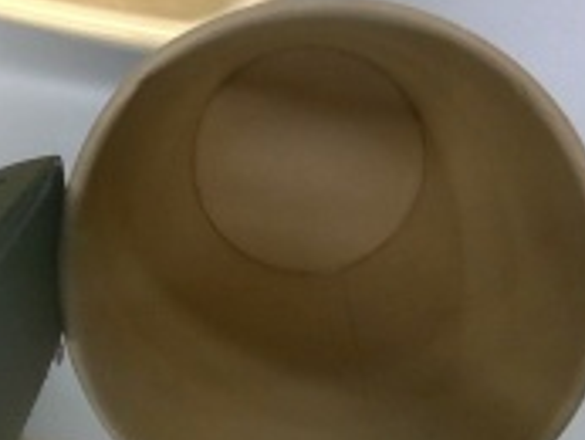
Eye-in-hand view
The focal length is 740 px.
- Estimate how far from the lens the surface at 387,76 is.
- about 0.159 meters
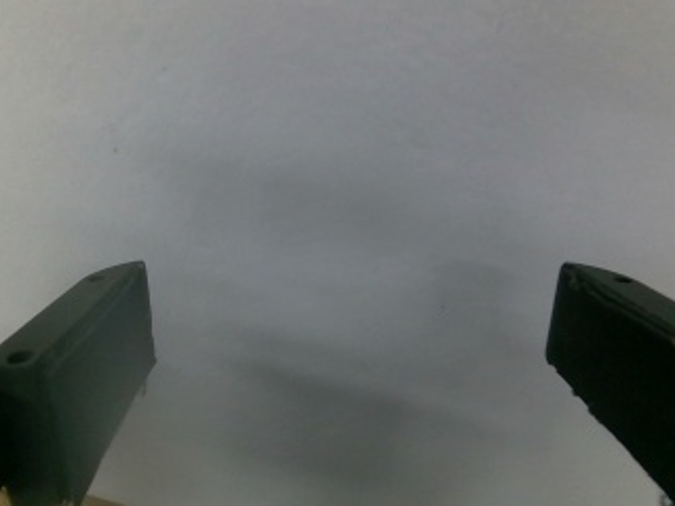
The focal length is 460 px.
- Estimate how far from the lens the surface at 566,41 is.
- about 0.121 meters
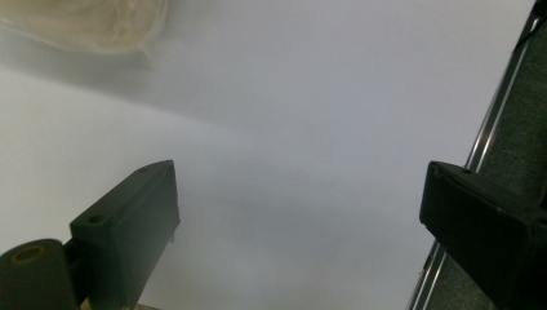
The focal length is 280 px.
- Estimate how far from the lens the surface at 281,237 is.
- about 0.291 meters
